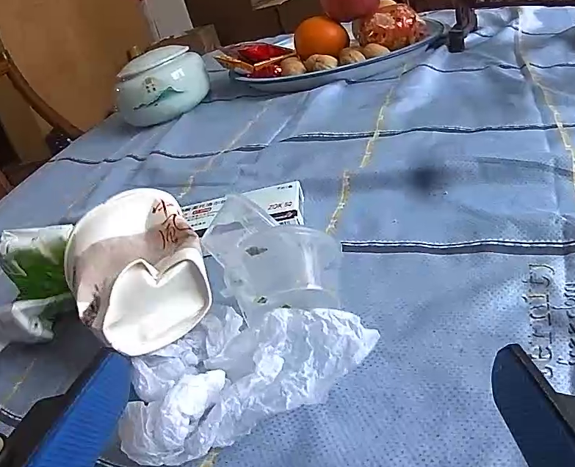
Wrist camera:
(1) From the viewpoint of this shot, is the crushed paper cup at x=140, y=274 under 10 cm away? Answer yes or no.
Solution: No.
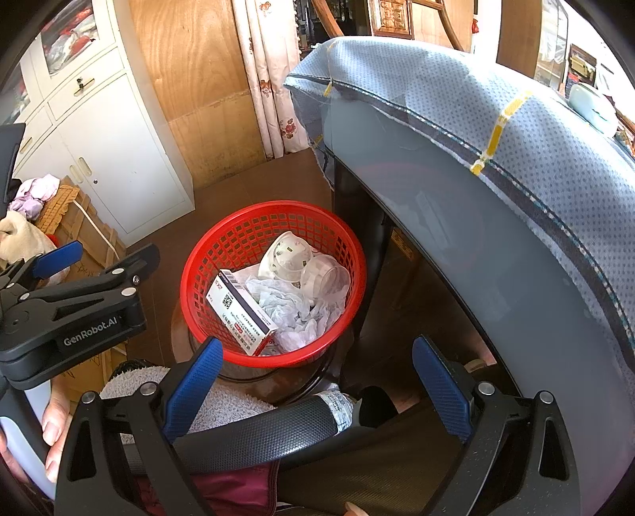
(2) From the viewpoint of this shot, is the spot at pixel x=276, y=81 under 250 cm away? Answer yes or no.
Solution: Yes.
